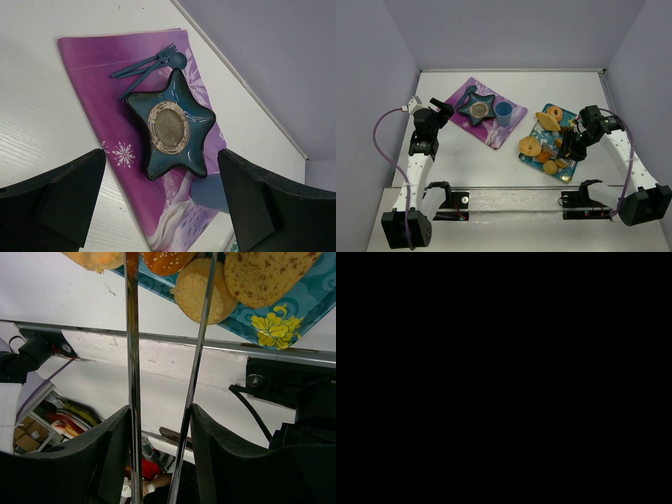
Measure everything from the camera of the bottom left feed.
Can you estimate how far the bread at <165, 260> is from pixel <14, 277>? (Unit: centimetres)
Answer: 36.8cm
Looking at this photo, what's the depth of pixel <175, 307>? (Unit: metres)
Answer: 0.274m
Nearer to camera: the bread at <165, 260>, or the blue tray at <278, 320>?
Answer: The bread
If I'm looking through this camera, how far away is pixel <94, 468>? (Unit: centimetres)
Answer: 7.3cm
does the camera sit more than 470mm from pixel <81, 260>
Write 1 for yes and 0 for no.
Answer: 0
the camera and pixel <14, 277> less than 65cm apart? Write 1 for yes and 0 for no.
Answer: 1
